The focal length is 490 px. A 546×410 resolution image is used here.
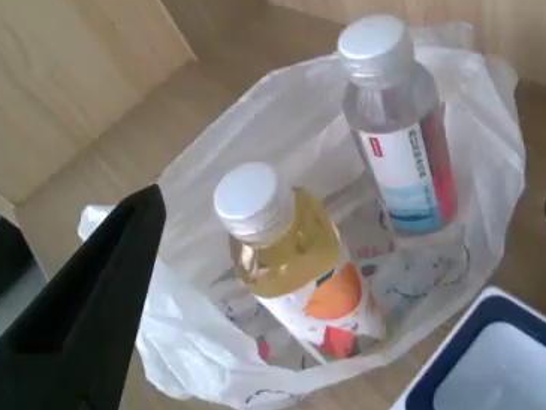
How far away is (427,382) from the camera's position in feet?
0.944

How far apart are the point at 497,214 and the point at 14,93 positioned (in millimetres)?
580

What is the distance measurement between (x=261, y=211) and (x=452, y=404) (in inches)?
6.41

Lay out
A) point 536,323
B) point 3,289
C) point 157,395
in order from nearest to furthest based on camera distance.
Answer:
point 536,323 < point 157,395 < point 3,289

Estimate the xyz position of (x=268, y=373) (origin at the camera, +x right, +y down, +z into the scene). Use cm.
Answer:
(-0.2, 11.4, 32.7)

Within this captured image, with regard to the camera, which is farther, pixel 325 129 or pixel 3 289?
pixel 3 289

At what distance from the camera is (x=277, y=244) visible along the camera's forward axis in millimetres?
269

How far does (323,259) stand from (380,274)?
0.438ft

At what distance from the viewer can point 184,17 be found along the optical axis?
69.3 centimetres

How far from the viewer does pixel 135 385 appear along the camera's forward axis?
43.0cm

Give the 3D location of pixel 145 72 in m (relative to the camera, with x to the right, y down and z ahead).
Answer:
(-0.177, -0.186, 0.716)

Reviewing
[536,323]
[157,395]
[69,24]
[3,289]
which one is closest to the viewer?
[536,323]

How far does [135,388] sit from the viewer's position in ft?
1.402

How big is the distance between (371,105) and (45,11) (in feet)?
1.563

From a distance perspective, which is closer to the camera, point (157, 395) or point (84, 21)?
point (157, 395)

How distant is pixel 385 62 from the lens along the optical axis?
295mm

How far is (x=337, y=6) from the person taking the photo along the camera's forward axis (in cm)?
61.6

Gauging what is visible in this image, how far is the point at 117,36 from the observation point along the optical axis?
671mm

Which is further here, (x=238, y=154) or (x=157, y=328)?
(x=238, y=154)

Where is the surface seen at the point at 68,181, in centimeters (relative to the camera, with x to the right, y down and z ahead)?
(-27.2, -3.0, 68.2)

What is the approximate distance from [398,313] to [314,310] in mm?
105

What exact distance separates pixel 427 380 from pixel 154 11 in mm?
589

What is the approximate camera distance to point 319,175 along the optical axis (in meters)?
0.473
